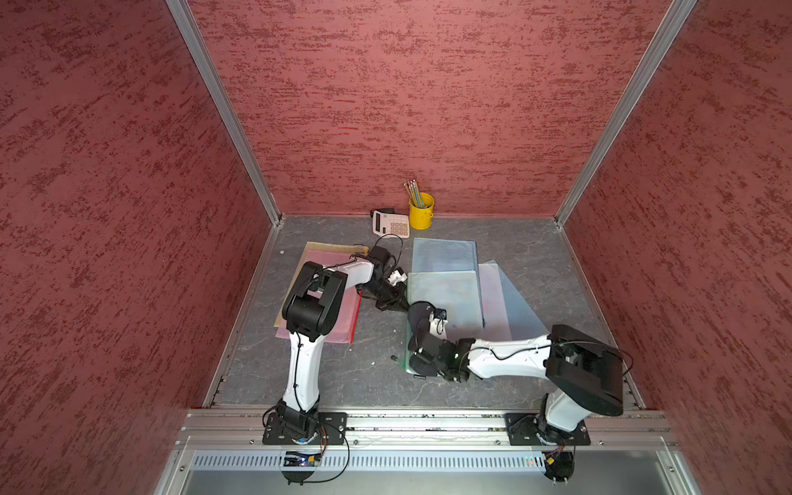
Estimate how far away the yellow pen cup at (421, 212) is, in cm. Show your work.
Real size: about 14.8 cm
Endpoints: (421, 193), (421, 230)
Apparent size = 230 - 193 = 37 px
Focal length: about 300 px
Distance from the camera = focal length * real size / apparent size = 300 * 14.8 / 37 = 120.0 cm
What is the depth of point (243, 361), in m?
0.861
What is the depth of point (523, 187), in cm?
114.7
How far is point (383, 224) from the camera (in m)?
1.172
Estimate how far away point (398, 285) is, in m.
0.916
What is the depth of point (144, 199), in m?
0.639
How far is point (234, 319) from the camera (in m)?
0.988
